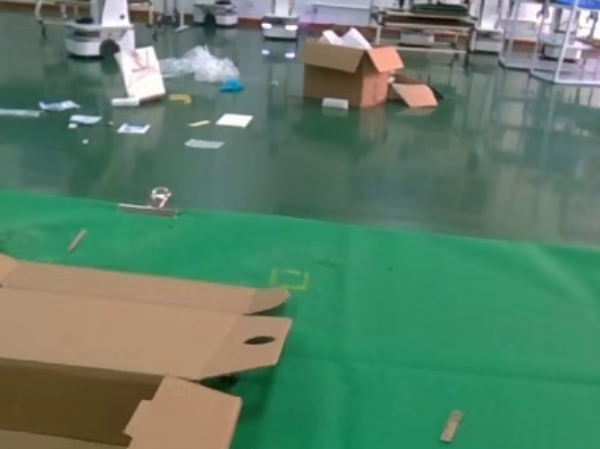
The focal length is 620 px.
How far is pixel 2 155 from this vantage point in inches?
116.01

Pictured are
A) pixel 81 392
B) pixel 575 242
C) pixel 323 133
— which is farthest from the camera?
pixel 323 133

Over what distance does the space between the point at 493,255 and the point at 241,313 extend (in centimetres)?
30.2

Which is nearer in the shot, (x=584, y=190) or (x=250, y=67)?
(x=584, y=190)

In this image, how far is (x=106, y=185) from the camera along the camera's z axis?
2.727 m

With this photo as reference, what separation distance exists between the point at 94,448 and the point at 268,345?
0.136 metres

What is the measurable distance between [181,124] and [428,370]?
321.9 cm

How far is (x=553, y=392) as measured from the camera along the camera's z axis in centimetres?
48.2

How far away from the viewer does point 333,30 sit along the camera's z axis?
5.588 m

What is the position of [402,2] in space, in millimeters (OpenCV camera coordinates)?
(901, -1948, 5408)

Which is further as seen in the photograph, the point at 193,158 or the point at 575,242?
the point at 193,158

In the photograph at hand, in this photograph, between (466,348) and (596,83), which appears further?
(596,83)

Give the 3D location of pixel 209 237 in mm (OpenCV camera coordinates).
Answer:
(-102, 15, 704)

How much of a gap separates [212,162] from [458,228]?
4.075ft

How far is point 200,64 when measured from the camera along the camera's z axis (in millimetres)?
4503

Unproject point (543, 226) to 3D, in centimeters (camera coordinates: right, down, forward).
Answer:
(103.7, 1.0, 262.2)

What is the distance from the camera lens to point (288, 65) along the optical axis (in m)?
4.932

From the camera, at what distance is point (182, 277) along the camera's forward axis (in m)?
0.618

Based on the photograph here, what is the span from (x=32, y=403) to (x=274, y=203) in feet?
7.538

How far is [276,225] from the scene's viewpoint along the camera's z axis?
74.0cm

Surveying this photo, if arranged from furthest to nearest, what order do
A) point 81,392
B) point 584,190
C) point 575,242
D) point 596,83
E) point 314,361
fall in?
point 596,83
point 584,190
point 575,242
point 314,361
point 81,392

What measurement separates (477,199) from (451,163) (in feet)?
1.438

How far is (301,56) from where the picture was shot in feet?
17.135
